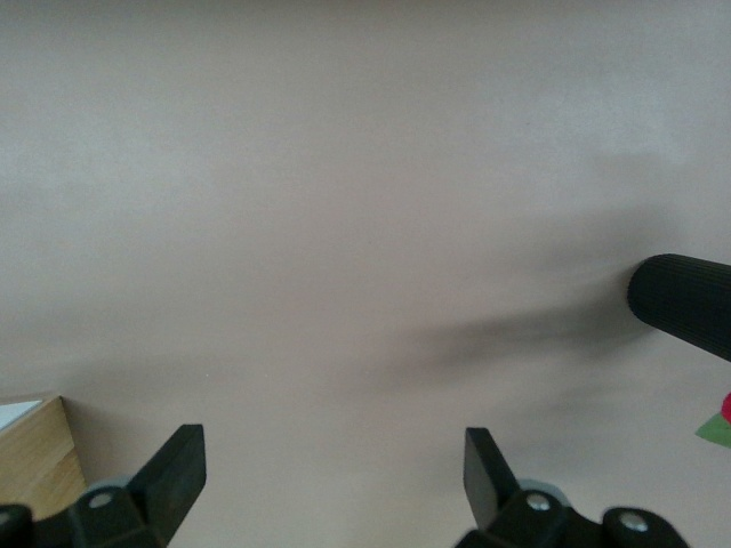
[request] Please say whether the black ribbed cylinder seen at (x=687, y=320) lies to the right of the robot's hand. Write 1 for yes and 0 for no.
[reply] 1
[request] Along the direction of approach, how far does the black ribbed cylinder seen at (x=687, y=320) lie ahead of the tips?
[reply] 28.4 cm along the approach axis.
